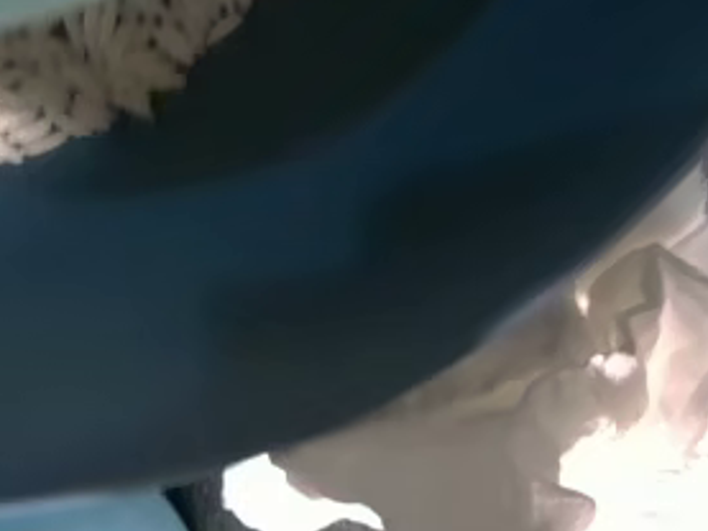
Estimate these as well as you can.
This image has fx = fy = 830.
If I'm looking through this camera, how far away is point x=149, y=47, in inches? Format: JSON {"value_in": 4.3}
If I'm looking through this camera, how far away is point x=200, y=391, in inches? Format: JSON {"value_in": 3.7}
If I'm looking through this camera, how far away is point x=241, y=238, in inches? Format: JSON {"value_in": 4.2}
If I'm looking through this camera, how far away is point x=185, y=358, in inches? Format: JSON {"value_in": 3.9}
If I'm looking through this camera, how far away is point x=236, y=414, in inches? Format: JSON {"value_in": 3.6}
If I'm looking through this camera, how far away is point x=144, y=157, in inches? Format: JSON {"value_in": 4.5}
